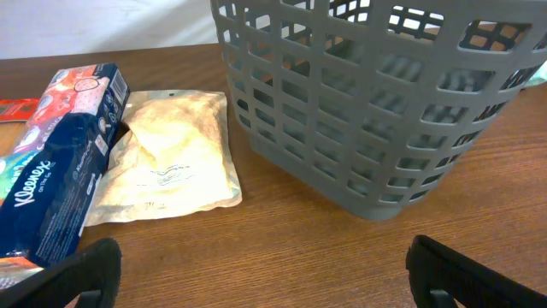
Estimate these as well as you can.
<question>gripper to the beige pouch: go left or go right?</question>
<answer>left</answer>
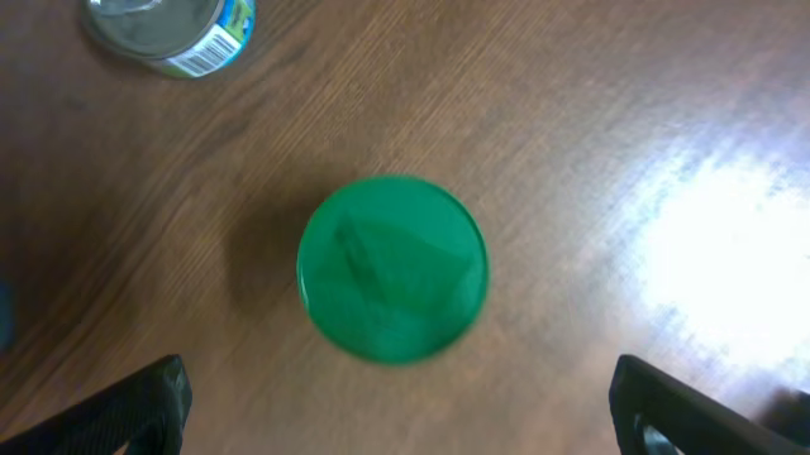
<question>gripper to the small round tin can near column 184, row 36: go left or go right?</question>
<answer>left</answer>
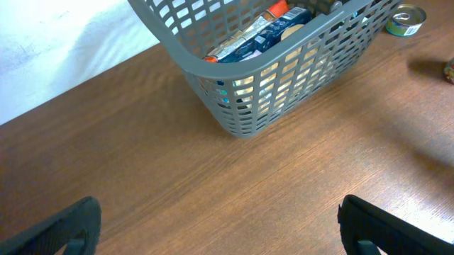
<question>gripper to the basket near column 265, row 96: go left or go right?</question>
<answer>right</answer>
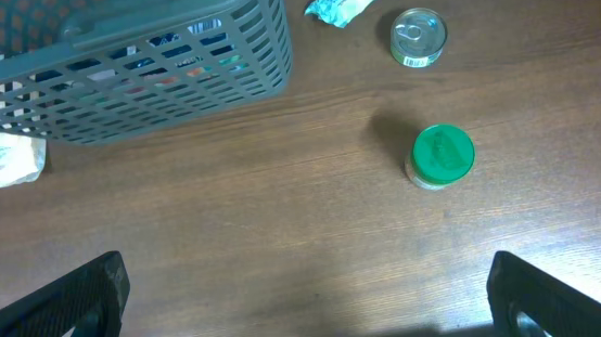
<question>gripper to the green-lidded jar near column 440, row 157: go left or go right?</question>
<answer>right</answer>
